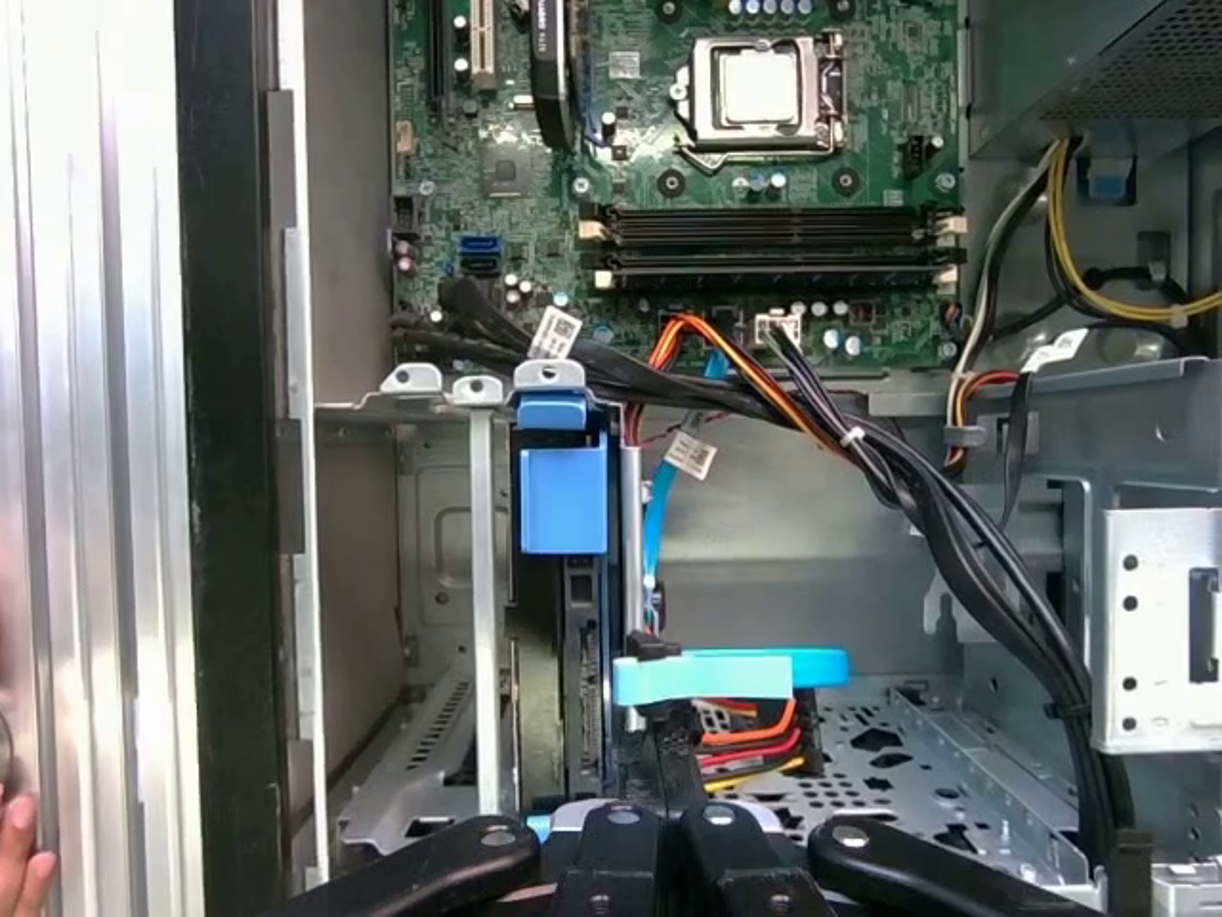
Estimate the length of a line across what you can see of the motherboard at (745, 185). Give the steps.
Physical span ≈ 24.4 cm
Edges: (394, 185), (959, 185)
Span in the image = 959 − 394 = 565 px
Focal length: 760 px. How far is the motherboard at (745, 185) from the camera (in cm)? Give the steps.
Depth = focal length × physical span / span in the image = 760 × 24.4 / 565 = 32.8 cm
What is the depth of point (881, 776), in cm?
26.8
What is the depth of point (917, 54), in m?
0.325
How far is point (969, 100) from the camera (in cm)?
33.1
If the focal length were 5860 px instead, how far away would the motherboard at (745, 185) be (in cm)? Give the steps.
Depth = focal length × physical span / span in the image = 5860 × 24.4 / 565 = 253.1 cm
